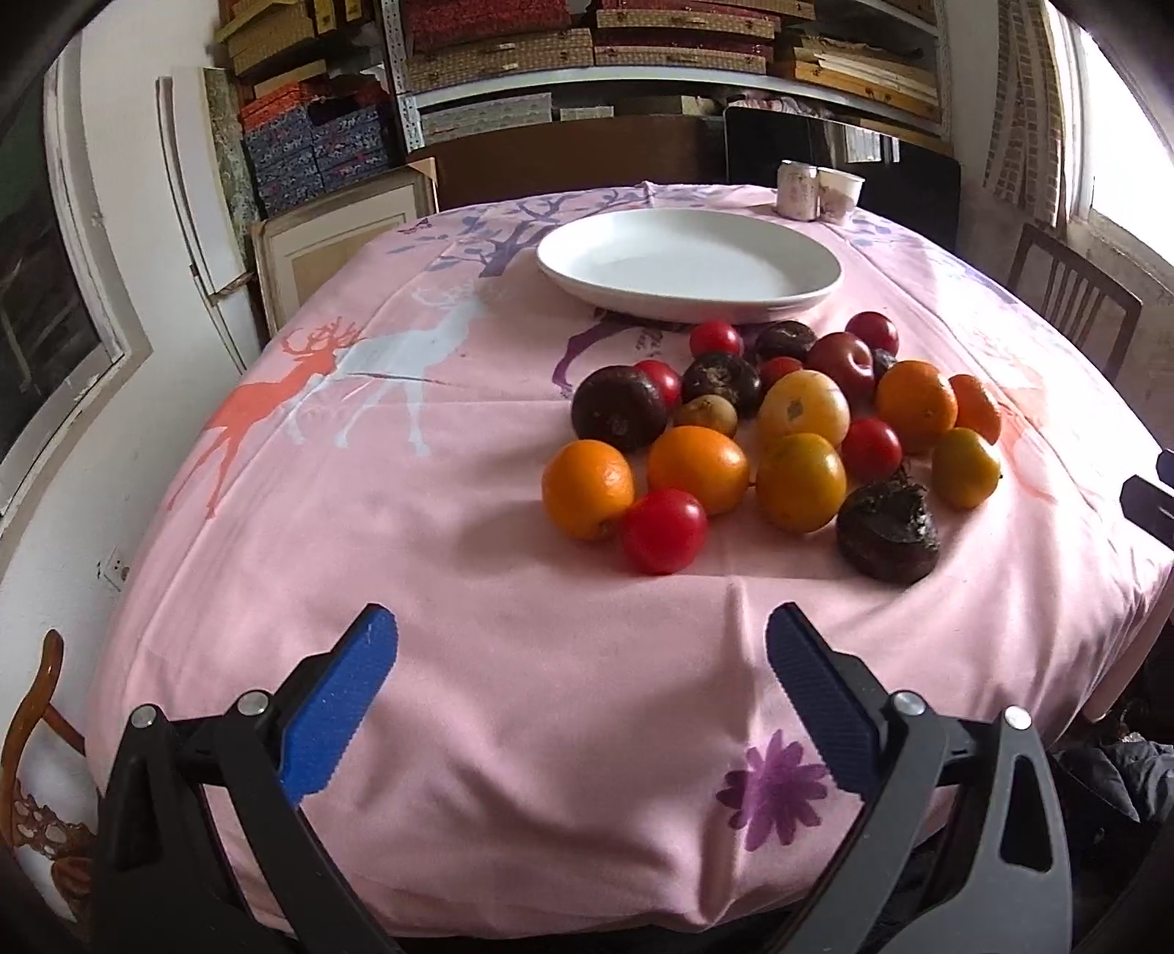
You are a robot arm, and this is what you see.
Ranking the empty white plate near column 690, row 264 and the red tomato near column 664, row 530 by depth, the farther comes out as the empty white plate.
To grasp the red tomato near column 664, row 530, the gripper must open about 30mm.
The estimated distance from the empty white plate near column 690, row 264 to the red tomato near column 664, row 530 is 313mm.
